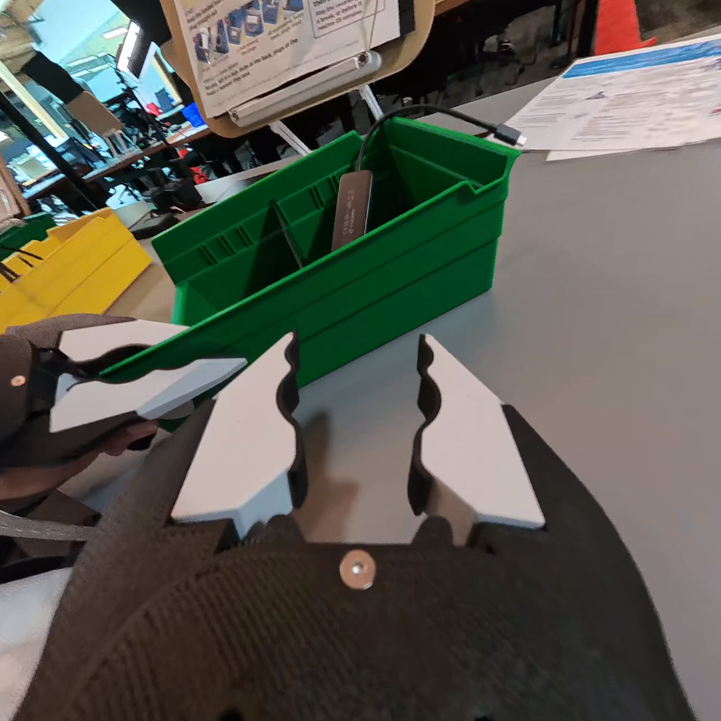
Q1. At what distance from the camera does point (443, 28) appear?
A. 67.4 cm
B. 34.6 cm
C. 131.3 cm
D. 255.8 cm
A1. C. 131.3 cm

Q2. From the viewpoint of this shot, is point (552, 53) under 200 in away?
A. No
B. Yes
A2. B. Yes

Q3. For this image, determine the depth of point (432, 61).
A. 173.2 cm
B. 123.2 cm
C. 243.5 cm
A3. A. 173.2 cm

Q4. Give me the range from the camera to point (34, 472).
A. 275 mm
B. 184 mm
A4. B. 184 mm

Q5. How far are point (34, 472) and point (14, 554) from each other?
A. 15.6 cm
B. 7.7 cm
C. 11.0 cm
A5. C. 11.0 cm

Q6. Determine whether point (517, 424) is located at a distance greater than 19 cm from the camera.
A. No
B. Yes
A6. A. No

